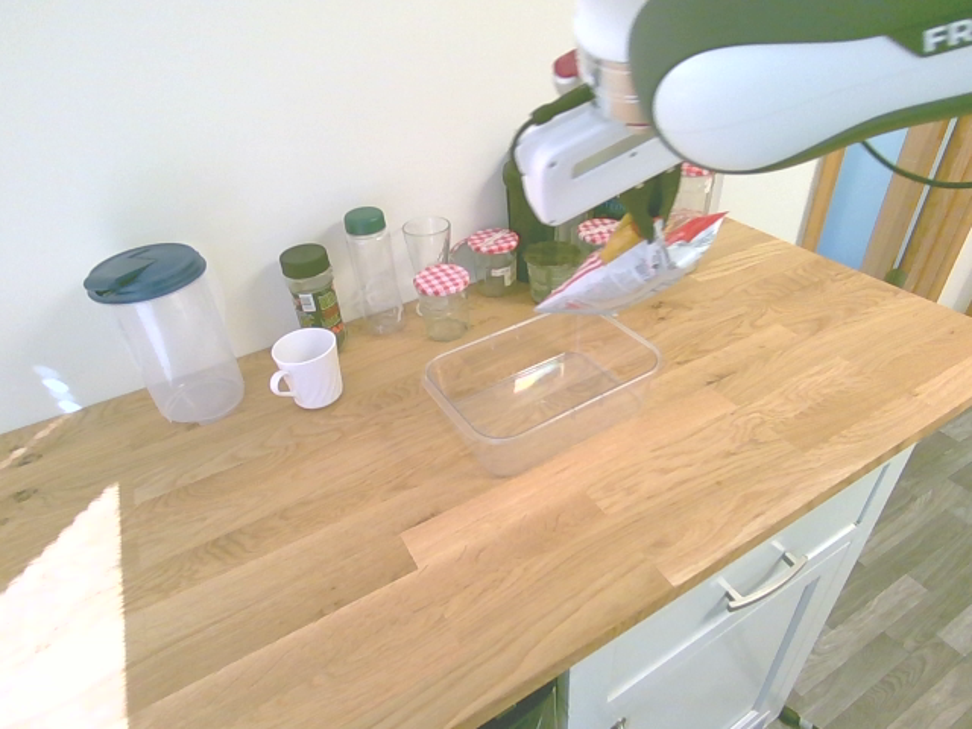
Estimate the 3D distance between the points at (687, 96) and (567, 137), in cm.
16.8
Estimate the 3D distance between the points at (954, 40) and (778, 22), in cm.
5.6
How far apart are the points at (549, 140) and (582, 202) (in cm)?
6.5
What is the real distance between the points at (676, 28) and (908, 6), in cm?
7.9
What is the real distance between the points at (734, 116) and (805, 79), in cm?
2.8
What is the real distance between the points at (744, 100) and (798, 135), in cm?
2.9
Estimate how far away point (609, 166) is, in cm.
44.5
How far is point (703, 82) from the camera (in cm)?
24.5
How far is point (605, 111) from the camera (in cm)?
39.9
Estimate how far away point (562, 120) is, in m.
0.413
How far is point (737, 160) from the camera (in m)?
0.271
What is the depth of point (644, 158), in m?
0.451
